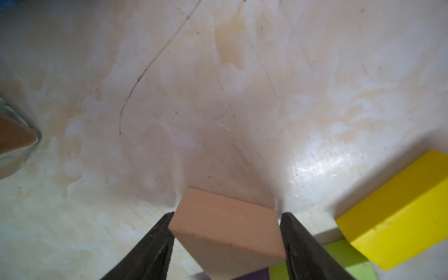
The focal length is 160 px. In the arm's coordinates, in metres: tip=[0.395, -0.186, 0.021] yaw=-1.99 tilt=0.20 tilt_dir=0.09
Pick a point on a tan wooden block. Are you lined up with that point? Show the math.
Tan wooden block: pixel (225, 230)
Spot straight below the gripper: (225, 222)
Offset right in the image ≈ 0.001 m
Offset up in the image ≈ 0.009 m, ignoring height (the point only appears below the landing spot because of the viewpoint)
Image right, in the arm's axes = (cos(yaw), sin(yaw)) = (cos(-1.99), sin(-1.99)) = (-0.407, -0.913)
Image up, in the arm's axes = (-sin(yaw), cos(yaw)) = (0.913, -0.407)
Move = offset right * image right + offset up * image up = 0.001 * (-0.407, -0.913) + 0.009 * (0.913, -0.407) = (0.008, -0.005) m
Goal = tip + move = (0.395, -0.186) + (0.008, -0.005) = (0.403, -0.191) m
Distance to move = sqrt(0.008^2 + (-0.005)^2) = 0.009 m
Lined up (within 0.02 m)? 0.009 < 0.02, so yes
